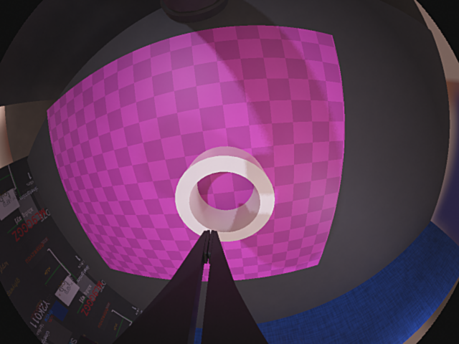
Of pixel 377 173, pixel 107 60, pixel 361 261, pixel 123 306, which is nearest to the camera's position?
pixel 107 60

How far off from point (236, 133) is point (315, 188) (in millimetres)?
142

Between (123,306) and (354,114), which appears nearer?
(354,114)

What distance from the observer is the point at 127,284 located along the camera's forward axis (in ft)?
1.069

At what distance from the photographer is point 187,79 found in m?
0.162

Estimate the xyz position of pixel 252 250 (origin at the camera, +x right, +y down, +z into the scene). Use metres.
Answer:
(0.041, 0.138, 0.252)

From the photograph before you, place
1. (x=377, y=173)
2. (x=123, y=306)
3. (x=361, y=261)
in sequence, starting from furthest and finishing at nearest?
(x=123, y=306), (x=361, y=261), (x=377, y=173)

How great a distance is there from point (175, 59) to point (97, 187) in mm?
244

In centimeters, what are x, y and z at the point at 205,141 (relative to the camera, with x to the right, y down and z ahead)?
(-2.9, -3.7, 18.9)

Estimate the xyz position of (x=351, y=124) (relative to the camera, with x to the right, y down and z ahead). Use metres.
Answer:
(0.181, -0.071, 0.177)

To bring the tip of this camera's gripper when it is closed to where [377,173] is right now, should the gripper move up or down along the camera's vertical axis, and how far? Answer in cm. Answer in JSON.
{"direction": "up", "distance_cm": 4.2}

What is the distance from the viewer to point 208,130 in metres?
0.184

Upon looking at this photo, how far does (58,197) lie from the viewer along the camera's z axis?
22.5 centimetres

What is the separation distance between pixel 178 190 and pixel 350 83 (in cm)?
27.2

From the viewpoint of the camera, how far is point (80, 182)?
0.209 meters

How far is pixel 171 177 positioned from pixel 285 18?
0.272 metres

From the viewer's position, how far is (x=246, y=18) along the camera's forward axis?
13.2 cm

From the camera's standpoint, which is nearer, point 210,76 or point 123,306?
point 210,76

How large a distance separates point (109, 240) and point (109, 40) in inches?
23.42

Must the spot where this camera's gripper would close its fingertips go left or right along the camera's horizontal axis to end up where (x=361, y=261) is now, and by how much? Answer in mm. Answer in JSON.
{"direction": "right", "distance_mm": 404}

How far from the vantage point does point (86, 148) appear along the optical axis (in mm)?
187

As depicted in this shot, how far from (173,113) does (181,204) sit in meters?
0.108

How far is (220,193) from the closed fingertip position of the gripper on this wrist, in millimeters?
106

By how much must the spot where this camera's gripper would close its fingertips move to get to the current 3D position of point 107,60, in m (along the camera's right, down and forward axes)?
(-0.169, -0.212, 0.035)

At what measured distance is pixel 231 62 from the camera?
0.155 m

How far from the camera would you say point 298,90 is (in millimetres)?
166
